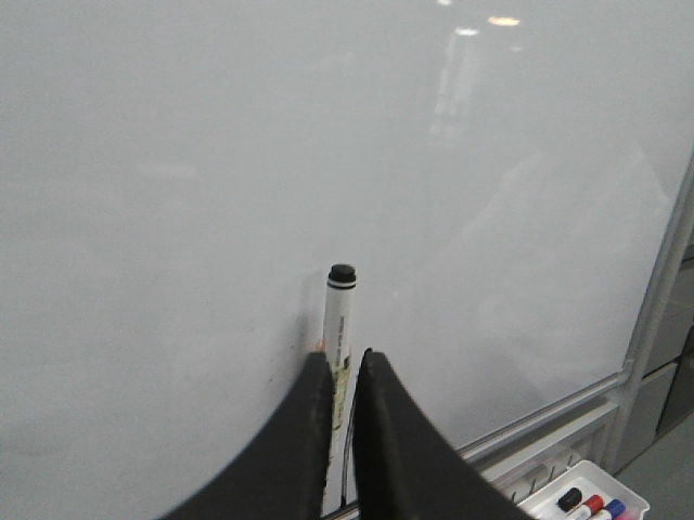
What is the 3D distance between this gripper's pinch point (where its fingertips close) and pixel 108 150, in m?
0.138

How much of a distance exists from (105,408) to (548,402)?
1.459 ft

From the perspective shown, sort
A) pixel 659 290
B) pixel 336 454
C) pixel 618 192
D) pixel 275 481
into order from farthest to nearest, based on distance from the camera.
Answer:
pixel 659 290, pixel 618 192, pixel 336 454, pixel 275 481

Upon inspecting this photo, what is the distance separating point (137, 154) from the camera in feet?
0.679

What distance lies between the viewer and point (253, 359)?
0.905ft

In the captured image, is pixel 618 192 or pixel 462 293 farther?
pixel 618 192

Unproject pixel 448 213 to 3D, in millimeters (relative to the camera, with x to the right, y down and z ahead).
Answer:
(64, -16, 340)

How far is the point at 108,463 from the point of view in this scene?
242 millimetres

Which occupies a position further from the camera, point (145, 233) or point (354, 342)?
point (354, 342)

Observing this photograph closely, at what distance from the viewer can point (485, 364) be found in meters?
0.433

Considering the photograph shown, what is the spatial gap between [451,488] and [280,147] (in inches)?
7.79

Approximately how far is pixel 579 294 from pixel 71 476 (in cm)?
43.4

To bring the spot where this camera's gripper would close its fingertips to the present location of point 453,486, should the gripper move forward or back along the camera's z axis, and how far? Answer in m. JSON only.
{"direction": "back", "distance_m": 0.048}

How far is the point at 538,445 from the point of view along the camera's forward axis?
55.7 cm

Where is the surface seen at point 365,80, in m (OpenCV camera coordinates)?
(0.009, -0.078, 0.264)

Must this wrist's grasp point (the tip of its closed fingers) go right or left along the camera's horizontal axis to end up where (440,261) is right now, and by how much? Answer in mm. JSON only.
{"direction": "right", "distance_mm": 61}

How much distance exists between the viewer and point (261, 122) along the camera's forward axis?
23.6 centimetres

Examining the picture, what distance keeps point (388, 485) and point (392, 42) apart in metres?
0.238

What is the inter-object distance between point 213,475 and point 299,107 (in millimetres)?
195

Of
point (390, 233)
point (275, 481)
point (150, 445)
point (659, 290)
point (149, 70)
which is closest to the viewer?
point (275, 481)

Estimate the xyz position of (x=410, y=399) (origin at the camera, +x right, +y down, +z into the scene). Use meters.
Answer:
(0.011, 0.028, 0.092)

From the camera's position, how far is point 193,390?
25.9 centimetres

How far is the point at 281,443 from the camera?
0.077m

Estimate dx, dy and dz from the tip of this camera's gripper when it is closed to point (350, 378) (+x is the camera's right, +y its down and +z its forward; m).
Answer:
(0.002, 0.054, 0.215)

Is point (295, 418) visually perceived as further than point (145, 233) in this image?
No

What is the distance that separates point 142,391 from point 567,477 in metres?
0.581

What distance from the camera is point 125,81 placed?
0.196 metres
